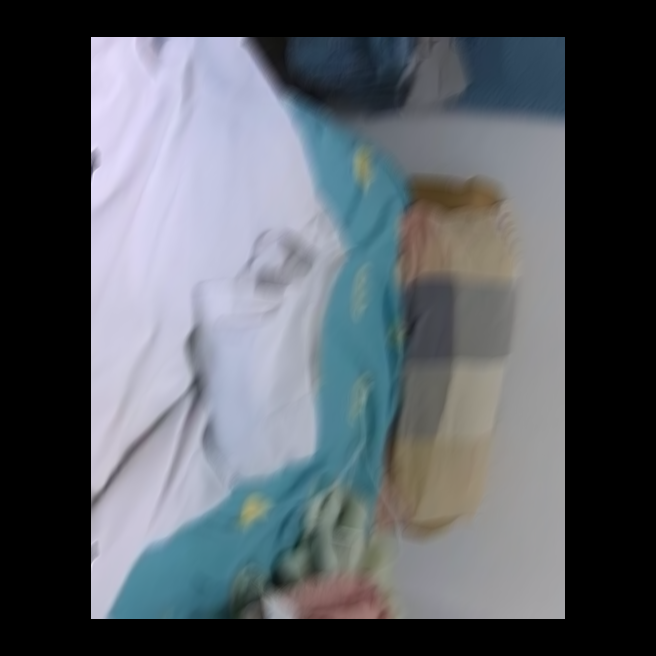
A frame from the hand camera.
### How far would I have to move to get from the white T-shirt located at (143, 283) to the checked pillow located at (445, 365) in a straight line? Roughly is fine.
856 millimetres.

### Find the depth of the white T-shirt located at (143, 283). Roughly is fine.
376 millimetres.

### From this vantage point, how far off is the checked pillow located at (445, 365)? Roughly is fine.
1138 millimetres.

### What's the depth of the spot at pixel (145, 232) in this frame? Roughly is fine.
372 millimetres.

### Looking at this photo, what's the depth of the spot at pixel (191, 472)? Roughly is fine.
438 millimetres.

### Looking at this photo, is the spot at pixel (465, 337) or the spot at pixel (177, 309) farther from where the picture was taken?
The spot at pixel (465, 337).

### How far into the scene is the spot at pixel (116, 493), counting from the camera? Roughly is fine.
348 millimetres.

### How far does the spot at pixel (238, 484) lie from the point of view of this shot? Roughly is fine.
584 millimetres.

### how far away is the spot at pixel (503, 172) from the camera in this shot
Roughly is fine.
1323 millimetres.

